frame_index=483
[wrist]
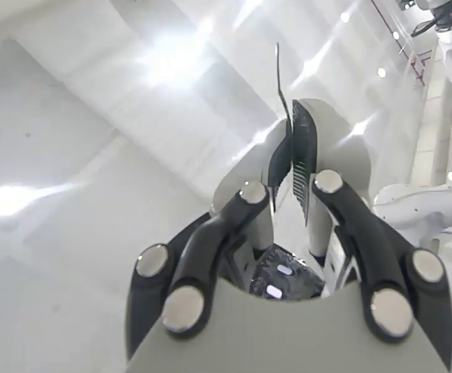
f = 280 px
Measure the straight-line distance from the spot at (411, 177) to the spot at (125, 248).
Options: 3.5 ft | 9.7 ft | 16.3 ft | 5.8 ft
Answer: 16.3 ft
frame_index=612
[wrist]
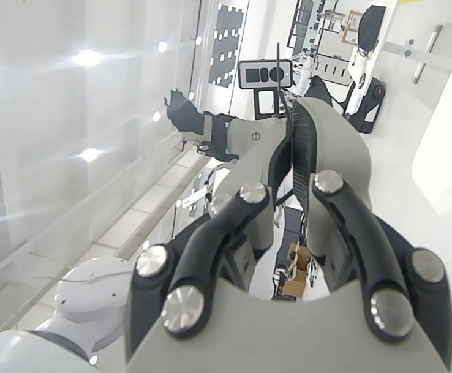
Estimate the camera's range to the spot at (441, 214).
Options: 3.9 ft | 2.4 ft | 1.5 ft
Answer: 1.5 ft
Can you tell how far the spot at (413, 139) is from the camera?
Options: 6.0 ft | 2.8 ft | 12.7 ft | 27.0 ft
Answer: 6.0 ft
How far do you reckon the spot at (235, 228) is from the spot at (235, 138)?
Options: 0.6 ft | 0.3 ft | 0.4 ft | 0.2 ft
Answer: 0.6 ft
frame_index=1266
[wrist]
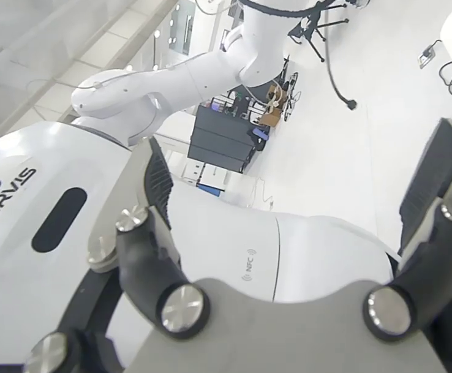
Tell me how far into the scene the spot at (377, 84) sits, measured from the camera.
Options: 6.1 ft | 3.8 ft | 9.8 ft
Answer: 6.1 ft
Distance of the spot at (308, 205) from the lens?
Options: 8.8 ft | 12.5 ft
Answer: 8.8 ft
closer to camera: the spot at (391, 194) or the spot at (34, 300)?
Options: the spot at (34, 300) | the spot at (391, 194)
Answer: the spot at (34, 300)
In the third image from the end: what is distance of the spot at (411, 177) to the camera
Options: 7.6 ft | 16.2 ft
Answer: 16.2 ft
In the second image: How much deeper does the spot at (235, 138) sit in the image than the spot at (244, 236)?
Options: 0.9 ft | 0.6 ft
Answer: 0.6 ft
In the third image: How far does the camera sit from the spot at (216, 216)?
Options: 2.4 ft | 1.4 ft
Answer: 1.4 ft
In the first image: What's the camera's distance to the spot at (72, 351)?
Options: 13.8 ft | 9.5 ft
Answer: 9.5 ft
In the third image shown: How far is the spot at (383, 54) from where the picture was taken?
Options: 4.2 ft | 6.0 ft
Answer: 6.0 ft
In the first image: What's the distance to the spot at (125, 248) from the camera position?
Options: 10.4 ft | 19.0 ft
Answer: 10.4 ft
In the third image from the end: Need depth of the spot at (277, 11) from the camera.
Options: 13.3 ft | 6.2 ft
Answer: 13.3 ft
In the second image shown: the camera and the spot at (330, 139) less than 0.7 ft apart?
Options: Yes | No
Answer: Yes
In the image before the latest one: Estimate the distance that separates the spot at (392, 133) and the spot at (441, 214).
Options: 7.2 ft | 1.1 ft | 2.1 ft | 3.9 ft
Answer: 7.2 ft
